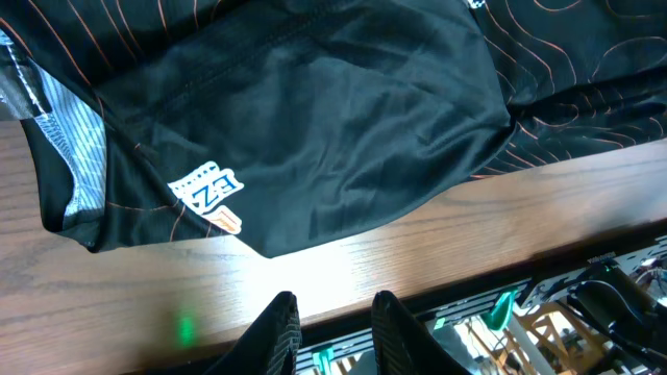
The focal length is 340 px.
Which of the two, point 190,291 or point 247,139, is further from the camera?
point 190,291

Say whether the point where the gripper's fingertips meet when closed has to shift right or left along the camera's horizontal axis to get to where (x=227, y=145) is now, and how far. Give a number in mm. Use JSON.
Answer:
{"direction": "left", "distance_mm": 52}

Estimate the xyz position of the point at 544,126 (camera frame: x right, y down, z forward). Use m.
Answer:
(0.145, -0.043, 0.234)

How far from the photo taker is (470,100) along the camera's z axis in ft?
0.661

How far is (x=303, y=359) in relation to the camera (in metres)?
0.360

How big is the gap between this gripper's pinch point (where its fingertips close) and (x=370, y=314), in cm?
30.4

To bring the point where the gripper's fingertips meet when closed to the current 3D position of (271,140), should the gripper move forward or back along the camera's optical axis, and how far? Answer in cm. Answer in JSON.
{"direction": "forward", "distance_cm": 7.8}

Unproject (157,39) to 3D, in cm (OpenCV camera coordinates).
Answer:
(-7.9, -6.6, 14.8)

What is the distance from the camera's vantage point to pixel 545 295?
0.434 m

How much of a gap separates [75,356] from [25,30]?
26.4cm

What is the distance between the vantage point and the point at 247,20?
15.1 centimetres

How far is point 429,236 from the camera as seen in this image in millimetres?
317

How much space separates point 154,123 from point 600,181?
1.340 ft

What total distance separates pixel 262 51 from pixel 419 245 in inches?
9.13

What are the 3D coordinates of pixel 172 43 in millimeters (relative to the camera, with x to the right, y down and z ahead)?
(-73, -65, 150)

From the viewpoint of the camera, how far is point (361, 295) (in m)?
0.349

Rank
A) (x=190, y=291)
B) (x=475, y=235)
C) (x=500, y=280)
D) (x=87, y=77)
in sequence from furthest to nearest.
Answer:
(x=500, y=280)
(x=475, y=235)
(x=190, y=291)
(x=87, y=77)

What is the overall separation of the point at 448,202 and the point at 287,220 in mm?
151

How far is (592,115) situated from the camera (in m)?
0.244

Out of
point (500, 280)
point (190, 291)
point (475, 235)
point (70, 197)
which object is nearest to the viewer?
point (70, 197)

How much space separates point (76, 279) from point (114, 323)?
0.061 meters

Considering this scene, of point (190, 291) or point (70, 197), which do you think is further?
point (190, 291)

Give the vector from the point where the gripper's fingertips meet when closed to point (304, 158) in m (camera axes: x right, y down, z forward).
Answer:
(-0.016, -0.050, 0.092)

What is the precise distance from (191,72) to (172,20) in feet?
0.072

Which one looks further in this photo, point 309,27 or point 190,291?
point 190,291

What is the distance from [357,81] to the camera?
0.580 feet

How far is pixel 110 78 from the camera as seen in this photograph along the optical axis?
0.488 ft
